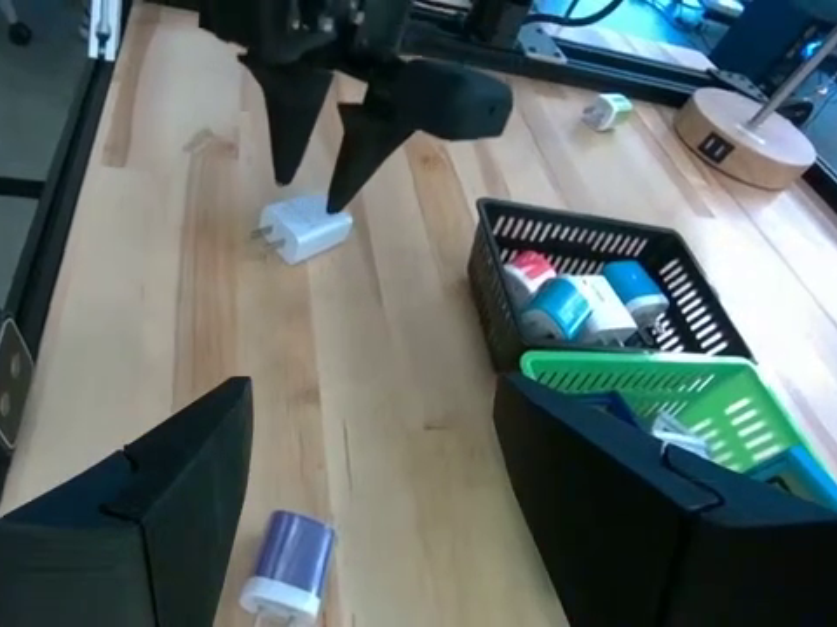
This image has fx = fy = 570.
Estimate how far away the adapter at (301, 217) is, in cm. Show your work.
True size ~ 3.9 cm
Edges: (292, 197), (318, 254)
Size in the image = sqrt((318 - 292)**2 + (254 - 197)**2) = 63 px
Distance from the camera = focal length * true size / size in the image = 570 * 3.9 / 63 = 35.3 cm
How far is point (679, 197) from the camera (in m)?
0.534
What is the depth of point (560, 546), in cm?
8.5
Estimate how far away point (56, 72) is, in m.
1.717
